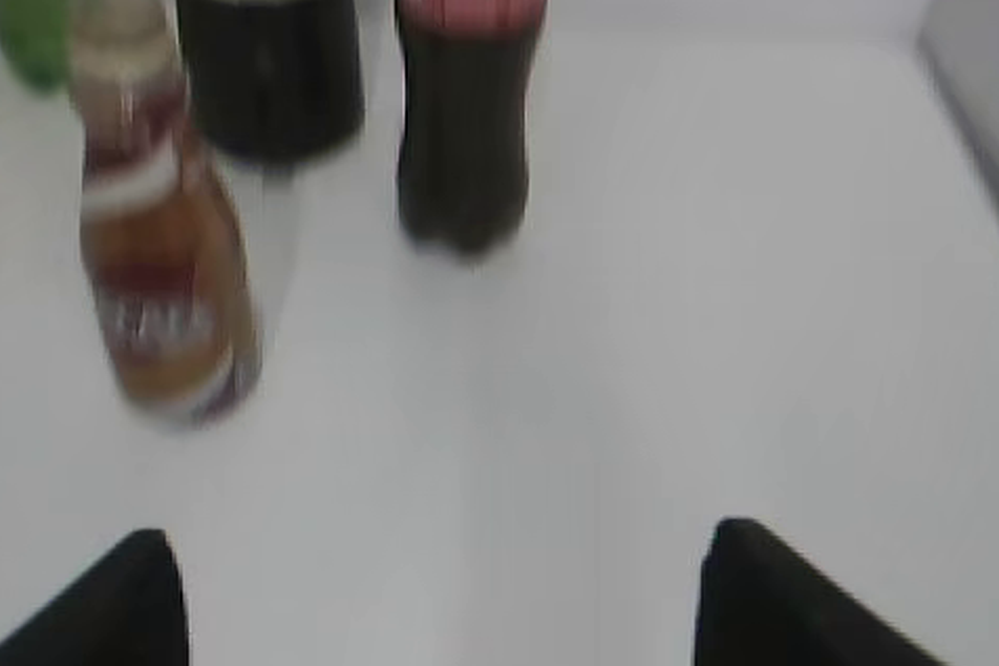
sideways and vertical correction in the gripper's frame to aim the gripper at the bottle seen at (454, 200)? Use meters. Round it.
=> 0.01 meters to the right; 0.04 meters down
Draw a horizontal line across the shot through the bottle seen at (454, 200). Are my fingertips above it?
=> no
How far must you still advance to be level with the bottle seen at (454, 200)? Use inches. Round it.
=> 14 inches
